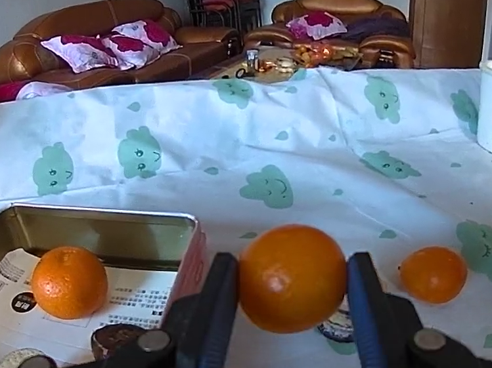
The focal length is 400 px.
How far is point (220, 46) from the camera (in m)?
3.31
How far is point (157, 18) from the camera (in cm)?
333.1
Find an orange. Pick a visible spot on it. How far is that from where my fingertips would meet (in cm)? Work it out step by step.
Where the fingertips would meet: at (291, 268), depth ≈ 13.1 cm
Orange: at (294, 269), depth ≈ 11.0 cm
Ahead = object depth − fingertip depth = 11.0 − 13.1 = -2.1 cm
Right of the fingertips ≈ 0.1 cm
Down from the fingertips ≈ -0.5 cm
Distance = √(ahead² + right² + down²) = √((-2.1)² + 0.1² + (-0.5)²) = 2.2 cm
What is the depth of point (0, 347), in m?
0.17
